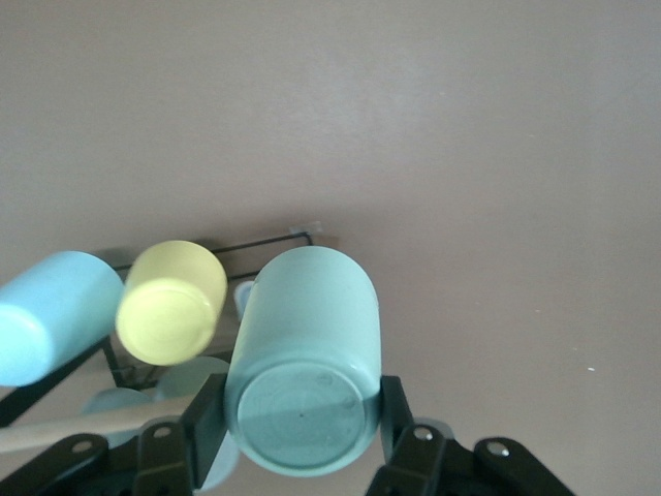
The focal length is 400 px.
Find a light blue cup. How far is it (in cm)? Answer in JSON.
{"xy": [304, 377], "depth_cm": 13.5}
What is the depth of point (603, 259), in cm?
41.5
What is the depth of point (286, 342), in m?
0.137
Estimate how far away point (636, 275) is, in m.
0.421
